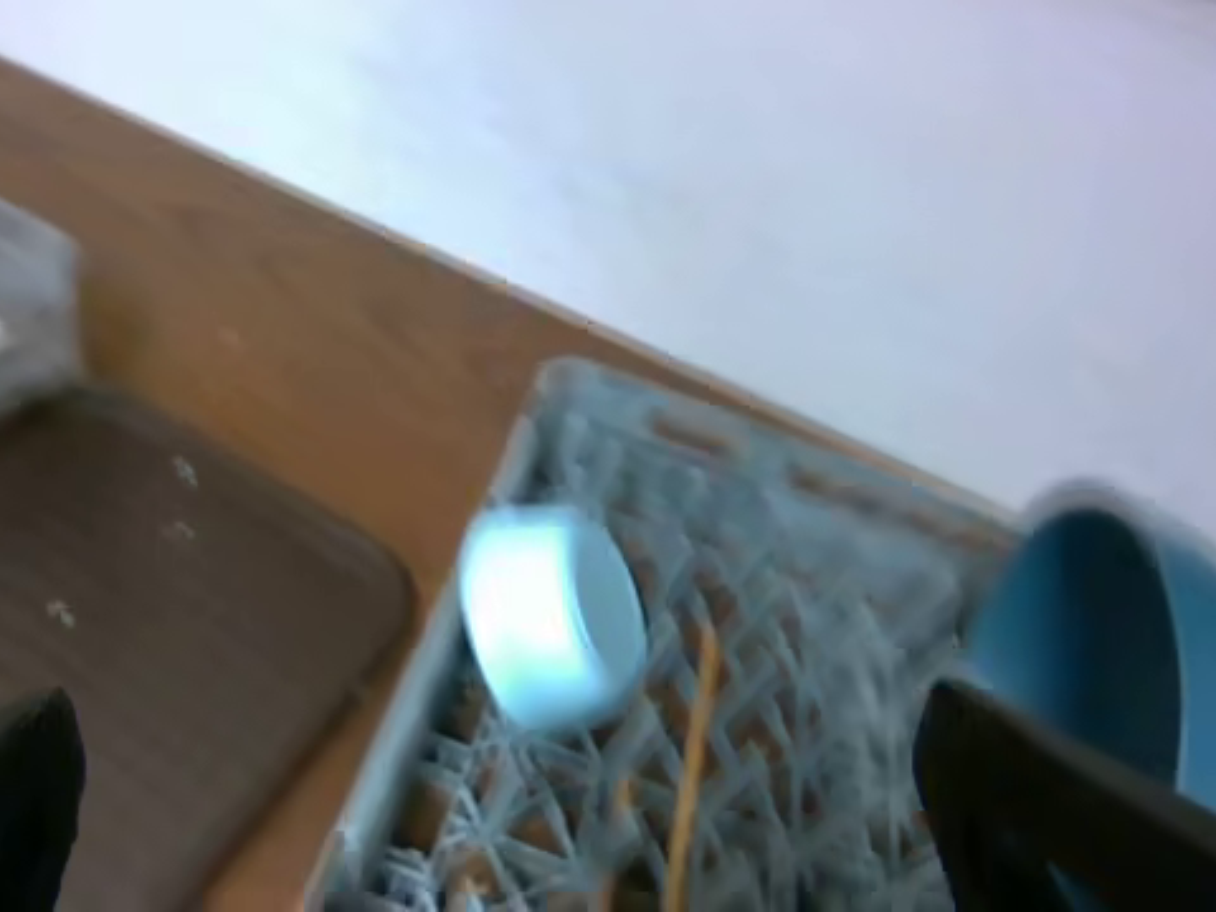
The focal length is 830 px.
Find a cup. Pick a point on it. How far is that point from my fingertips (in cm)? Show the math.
Where the fingertips would meet: pixel (497, 754), depth ≈ 9.5 cm
Cup: pixel (553, 609), depth ≈ 37.8 cm
Ahead = object depth - fingertip depth = 37.8 - 9.5 = 28.3 cm
Right of the fingertips ≈ 2.5 cm
Down from the fingertips ≈ 3.7 cm
Straight-line distance = sqrt(ahead^2 + right^2 + down^2) = sqrt(28.3^2 + 2.5^2 + 3.7^2) = 28.7 cm
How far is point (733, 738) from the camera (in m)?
0.470
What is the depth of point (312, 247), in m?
0.732
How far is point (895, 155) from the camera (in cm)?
55.0
